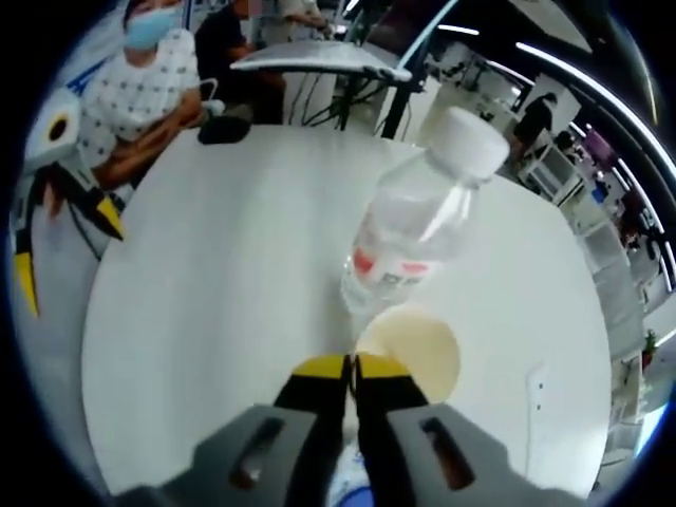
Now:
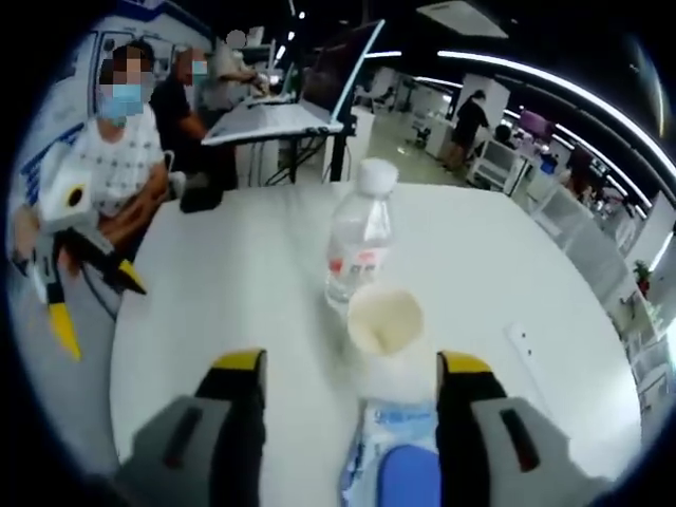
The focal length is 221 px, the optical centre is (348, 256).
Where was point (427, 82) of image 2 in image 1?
[499, 69]
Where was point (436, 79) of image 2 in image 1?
[509, 69]
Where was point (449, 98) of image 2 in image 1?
[518, 92]
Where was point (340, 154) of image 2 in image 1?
[399, 110]
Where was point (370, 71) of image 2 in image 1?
[442, 42]
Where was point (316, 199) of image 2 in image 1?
[362, 153]
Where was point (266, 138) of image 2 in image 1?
[313, 70]
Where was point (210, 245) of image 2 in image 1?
[218, 186]
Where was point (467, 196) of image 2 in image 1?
[526, 199]
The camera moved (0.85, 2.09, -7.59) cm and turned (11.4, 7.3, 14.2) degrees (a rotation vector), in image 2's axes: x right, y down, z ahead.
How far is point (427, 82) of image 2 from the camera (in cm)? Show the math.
Same point in image 1: (499, 69)
Lens distortion: too large to triangulate
Depth: about 380.7 cm
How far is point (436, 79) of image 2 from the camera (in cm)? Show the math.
Same point in image 1: (509, 69)
Lens distortion: too large to triangulate
Depth: about 367.3 cm
